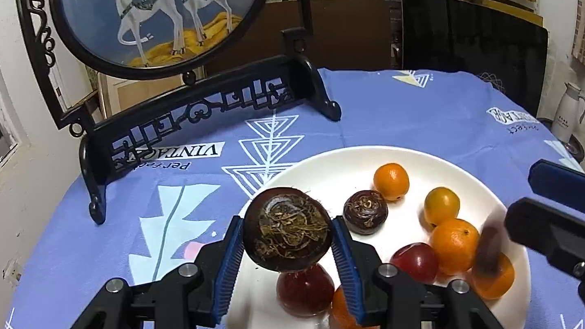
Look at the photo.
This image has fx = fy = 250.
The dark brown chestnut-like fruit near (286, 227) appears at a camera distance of 10.3 cm.
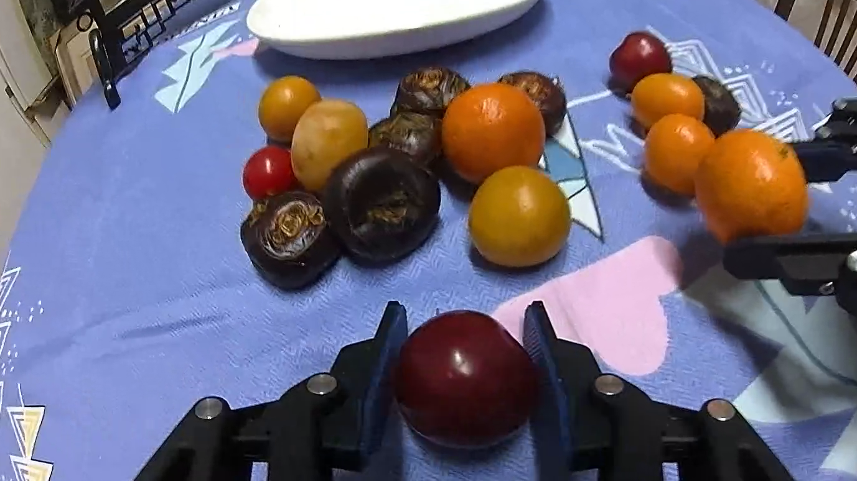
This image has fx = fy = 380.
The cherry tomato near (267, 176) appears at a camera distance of 15.4 cm.
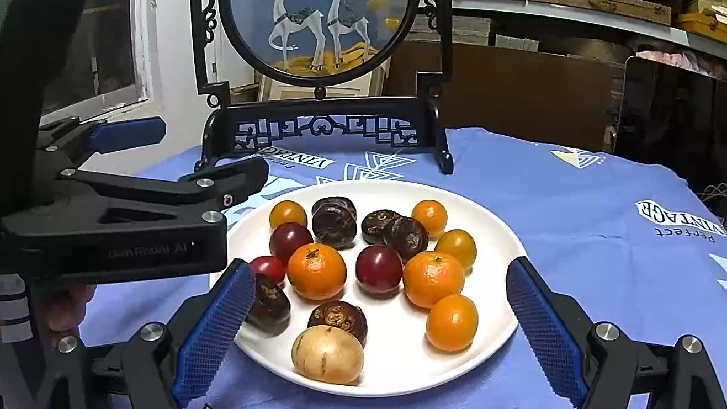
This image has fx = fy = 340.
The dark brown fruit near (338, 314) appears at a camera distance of 20.8 cm.
